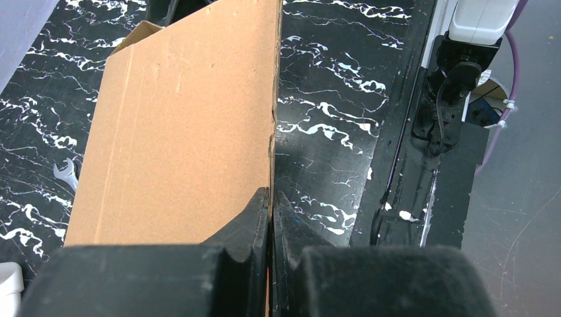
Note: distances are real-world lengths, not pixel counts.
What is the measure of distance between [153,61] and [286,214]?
0.222 meters

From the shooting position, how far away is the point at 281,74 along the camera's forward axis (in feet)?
1.696

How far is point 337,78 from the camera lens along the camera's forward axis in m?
0.506

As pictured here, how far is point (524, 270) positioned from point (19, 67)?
37.14 inches

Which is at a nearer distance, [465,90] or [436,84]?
[465,90]

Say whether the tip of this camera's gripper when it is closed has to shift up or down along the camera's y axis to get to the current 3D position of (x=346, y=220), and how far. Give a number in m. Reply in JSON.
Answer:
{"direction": "down", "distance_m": 0.075}

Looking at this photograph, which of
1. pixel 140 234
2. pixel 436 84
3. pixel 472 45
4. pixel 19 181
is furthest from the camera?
pixel 19 181

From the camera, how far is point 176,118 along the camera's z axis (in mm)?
219

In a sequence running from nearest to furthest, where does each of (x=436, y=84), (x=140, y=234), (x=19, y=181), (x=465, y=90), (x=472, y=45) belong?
1. (x=140, y=234)
2. (x=472, y=45)
3. (x=465, y=90)
4. (x=436, y=84)
5. (x=19, y=181)

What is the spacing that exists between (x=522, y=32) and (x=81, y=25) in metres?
0.842

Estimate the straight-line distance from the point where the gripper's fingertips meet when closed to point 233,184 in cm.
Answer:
3.0

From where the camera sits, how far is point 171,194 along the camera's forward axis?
19.9 cm

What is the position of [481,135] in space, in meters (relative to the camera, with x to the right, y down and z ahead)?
(0.336, -0.043, 0.459)

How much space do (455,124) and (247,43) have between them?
40.9 centimetres

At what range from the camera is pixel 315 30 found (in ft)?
1.755

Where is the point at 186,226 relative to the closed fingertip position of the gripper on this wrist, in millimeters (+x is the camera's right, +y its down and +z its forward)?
(-55, 25, 34)

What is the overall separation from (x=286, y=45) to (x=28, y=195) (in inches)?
20.82

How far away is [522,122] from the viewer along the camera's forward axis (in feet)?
1.517

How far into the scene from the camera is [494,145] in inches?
17.93

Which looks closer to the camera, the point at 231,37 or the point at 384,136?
the point at 231,37

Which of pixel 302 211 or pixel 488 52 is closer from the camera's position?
pixel 488 52

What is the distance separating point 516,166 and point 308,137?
0.330 meters

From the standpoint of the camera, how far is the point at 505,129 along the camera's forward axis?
461 millimetres

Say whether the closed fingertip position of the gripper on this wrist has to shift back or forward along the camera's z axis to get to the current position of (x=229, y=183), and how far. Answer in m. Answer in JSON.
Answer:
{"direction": "forward", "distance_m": 0.022}

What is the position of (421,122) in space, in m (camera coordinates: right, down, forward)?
(0.242, -0.064, 0.469)

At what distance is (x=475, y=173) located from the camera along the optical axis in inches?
17.57

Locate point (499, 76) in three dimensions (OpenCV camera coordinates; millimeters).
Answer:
(385, -147, 486)
